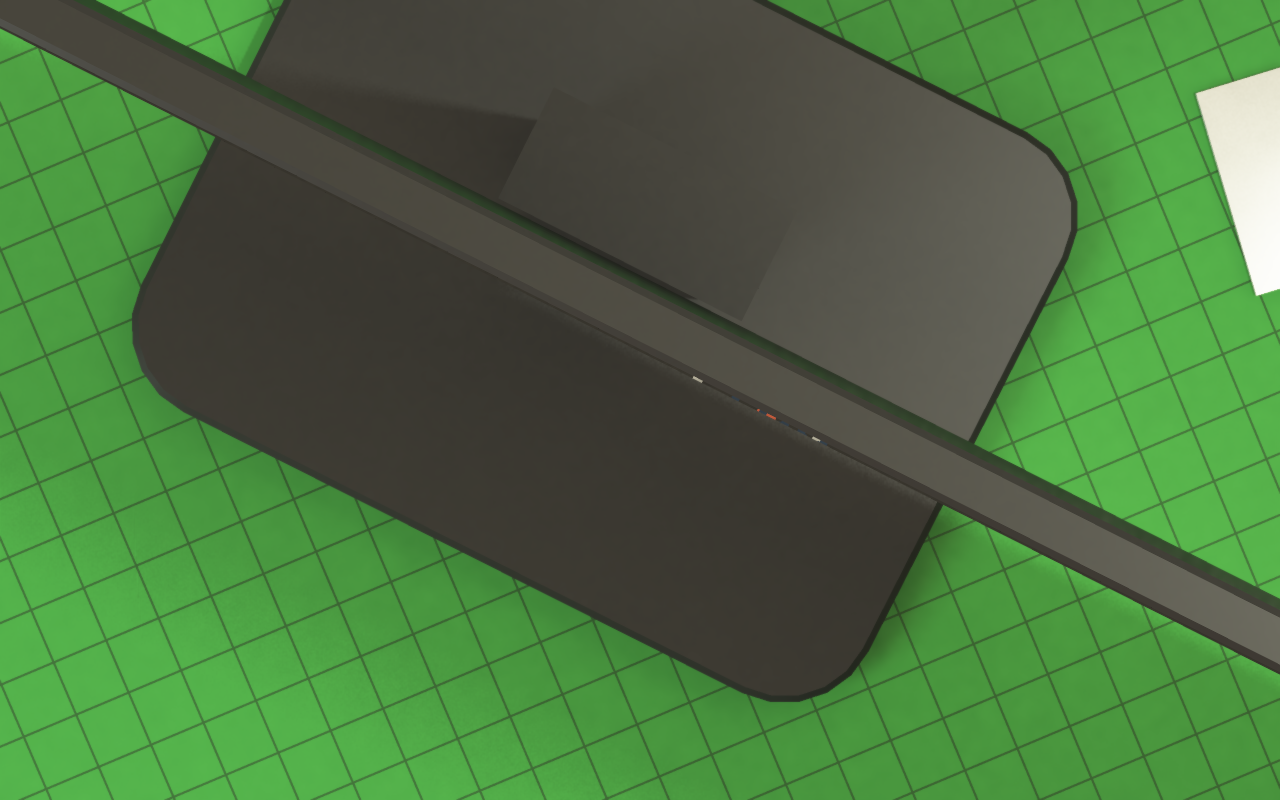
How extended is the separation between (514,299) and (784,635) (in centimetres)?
11.6

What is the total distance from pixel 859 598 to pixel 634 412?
0.079m

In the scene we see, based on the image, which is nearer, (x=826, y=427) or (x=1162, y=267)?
(x=826, y=427)

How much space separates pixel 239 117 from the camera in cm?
57.0

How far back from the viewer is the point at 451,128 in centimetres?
107.4

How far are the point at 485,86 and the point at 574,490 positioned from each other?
0.111m

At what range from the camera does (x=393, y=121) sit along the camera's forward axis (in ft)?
3.522

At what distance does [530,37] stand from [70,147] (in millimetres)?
129

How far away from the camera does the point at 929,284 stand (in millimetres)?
1077

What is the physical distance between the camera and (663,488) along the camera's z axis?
107.8 centimetres

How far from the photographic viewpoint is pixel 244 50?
108.2 cm

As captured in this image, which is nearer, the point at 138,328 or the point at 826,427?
the point at 826,427

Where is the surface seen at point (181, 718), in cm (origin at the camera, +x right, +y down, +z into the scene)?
(-12.5, 8.7, 109.0)

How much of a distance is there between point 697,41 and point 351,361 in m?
0.127

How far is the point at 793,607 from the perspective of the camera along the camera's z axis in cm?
108.0

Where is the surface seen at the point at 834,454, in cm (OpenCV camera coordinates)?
(5.2, 1.5, 107.8)

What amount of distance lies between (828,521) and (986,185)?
0.100 meters

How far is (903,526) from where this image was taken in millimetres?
1079

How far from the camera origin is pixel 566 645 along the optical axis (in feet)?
3.576

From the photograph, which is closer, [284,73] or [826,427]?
[826,427]

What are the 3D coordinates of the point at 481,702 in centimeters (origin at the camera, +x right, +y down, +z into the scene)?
(-4.3, 8.3, 109.0)
